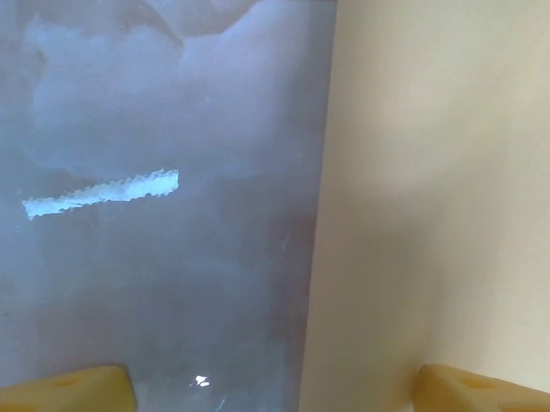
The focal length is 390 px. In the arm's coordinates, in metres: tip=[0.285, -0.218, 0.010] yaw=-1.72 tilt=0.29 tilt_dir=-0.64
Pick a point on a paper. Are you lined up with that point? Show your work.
Paper: at (449, 197)
Where the gripper would land: (267, 377)
Gap right in the image ≈ 0.042 m
Gap up in the image ≈ 0.045 m
Image right, in the arm's axes = (cos(yaw), sin(yaw)) = (cos(-1.72), sin(-1.72)) = (-0.149, -0.989)
Image up, in the arm's axes = (-sin(yaw), cos(yaw)) = (0.989, -0.149)
Move = gap right * image right + gap up * image up = 0.042 * (-0.149, -0.989) + 0.045 * (0.989, -0.149) = (0.038, -0.048) m
New position = tip + move = (0.285, -0.218) + (0.038, -0.048) = (0.323, -0.266) m
Length of the move = sqrt(0.038^2 + (-0.048)^2) = 0.061 m
Lined up (within 0.02 m)? 0.061 >= 0.02, so no
